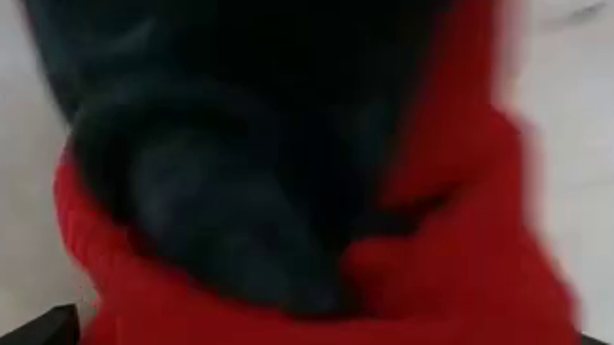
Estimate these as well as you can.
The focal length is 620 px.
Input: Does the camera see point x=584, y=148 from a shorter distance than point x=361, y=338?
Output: No
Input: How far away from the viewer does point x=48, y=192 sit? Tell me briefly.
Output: 4.2 inches, roughly.
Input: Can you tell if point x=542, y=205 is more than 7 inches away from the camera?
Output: No
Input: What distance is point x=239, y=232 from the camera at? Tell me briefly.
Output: Maybe 3.4 inches.
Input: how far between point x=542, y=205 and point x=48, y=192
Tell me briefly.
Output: Roughly 3.8 inches in a straight line.
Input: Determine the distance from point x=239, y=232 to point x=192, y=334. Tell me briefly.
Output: Around 0.6 inches.
